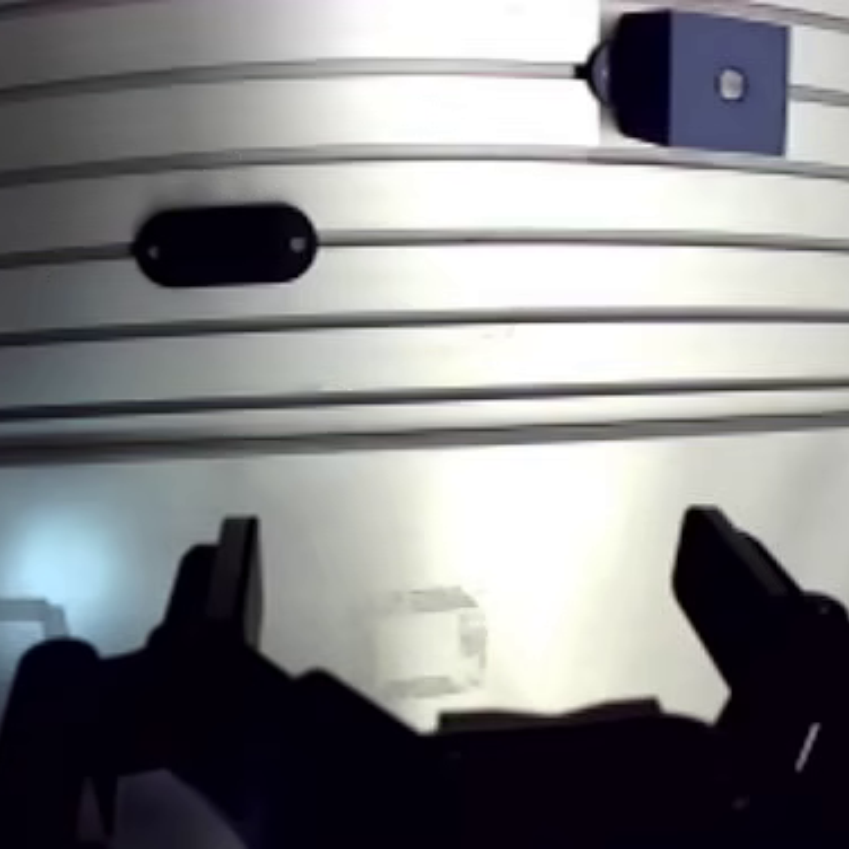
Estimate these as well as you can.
Operator: In the camera's view, which way would the black oval fixture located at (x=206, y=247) need to slide to line up with the small round metallic bolt located at (x=728, y=80): right or left? Format: JSON
Robot: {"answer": "right"}
Operator: With image x growing to the right, if the target is the black oval fixture and the gripper is at the small round metallic bolt located at (x=728, y=80), is the error (target x minus gripper x) positive or negative? Format: JSON
Robot: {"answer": "negative"}
Operator: If the photo is rotated 90 degrees clockwise, which ends up farther left: the small round metallic bolt located at (x=728, y=80) or the black oval fixture? Format: JSON
Robot: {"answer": "the black oval fixture"}
